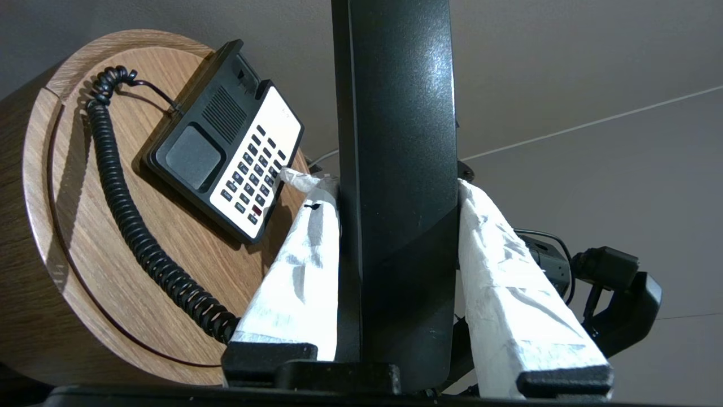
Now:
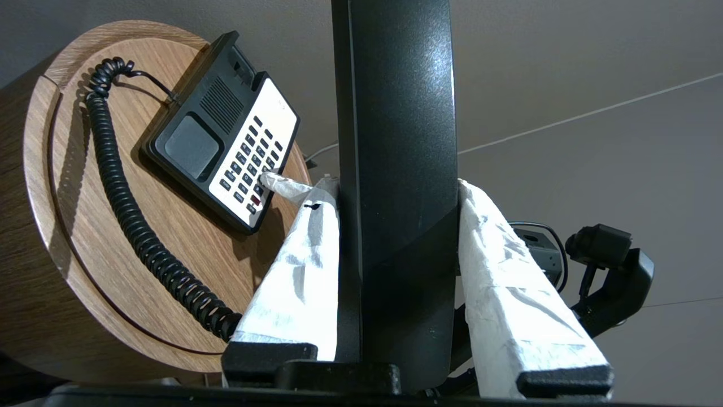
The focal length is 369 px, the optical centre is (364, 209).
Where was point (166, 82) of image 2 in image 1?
[169, 91]
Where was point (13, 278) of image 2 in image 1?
[11, 290]
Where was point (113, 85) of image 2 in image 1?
[115, 93]
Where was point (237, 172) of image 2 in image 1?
[239, 182]
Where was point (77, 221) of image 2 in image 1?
[75, 234]
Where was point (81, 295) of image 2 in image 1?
[77, 309]
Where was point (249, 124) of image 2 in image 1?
[252, 133]
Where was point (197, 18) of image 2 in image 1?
[202, 25]
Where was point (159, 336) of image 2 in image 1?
[157, 349]
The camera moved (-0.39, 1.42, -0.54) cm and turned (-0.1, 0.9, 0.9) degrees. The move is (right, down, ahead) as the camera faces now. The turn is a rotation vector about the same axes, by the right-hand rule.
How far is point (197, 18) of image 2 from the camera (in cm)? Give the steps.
Match in image 1: (202, 25)
Lens distortion: small
Without the rotation = (202, 25) rotated by (0.1, -0.9, -0.9) degrees = (192, 26)
Parallax in y = 26 − 18 = 8 px, too small to triangulate
Estimated depth ≈ 53.0 cm
